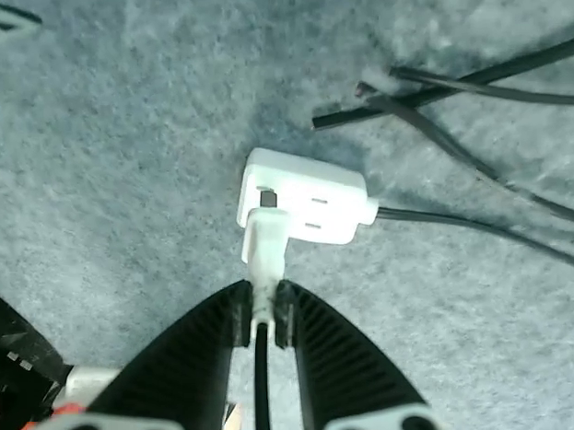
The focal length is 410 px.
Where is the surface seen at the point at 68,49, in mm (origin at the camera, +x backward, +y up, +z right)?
(-159, 62, -82)

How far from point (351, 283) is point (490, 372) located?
0.100 meters

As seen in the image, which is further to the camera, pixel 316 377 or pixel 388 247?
pixel 388 247

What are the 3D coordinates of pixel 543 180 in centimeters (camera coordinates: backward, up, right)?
(-16.7, 1.4, 10.3)

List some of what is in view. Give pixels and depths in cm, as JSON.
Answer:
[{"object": "white plug", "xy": [264, 241], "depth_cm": 13.3}, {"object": "white socket", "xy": [308, 200], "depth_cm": 16.1}]

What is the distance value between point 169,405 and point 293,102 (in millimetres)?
115

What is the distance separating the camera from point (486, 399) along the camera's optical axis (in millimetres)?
243

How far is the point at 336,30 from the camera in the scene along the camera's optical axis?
145 mm

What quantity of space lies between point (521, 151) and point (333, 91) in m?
0.077

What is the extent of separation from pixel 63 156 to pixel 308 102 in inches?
4.32

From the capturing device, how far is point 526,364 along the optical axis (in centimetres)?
22.2

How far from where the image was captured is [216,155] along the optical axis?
17.6cm

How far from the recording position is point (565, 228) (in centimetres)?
17.8

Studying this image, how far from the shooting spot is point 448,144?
6.33 inches

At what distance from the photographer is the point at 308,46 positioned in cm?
14.9

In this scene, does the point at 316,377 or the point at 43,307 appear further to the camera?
the point at 43,307

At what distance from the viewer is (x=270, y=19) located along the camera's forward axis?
0.145 meters
